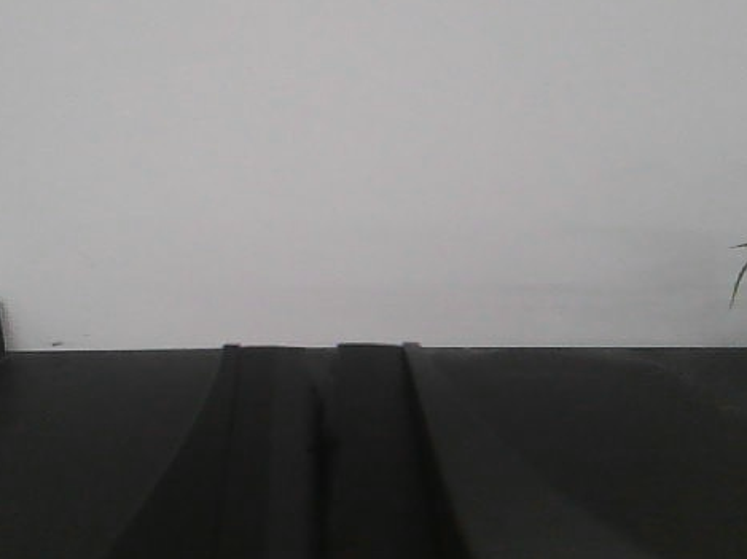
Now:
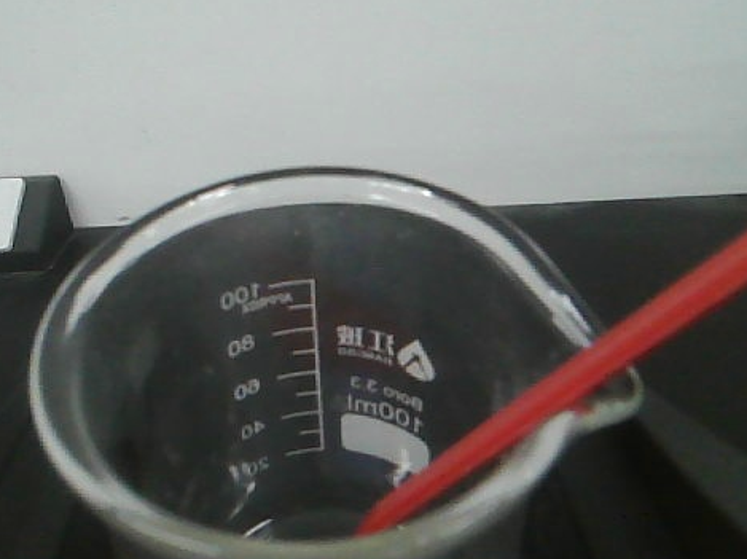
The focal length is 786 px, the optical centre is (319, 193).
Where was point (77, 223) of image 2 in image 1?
[9, 347]
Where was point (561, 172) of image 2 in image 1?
[478, 321]
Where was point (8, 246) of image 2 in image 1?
out of view
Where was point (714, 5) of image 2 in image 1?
[607, 177]
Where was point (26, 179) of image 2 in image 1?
out of view
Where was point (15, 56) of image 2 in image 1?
out of view
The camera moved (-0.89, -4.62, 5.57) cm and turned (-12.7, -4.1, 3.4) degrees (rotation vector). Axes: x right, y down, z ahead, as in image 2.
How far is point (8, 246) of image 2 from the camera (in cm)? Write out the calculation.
In image 1: out of view, so can't triangulate
Estimated depth ≈ 82.6 cm
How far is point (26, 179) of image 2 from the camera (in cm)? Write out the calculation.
In image 1: out of view, so can't triangulate
Estimated depth ≈ 87.3 cm
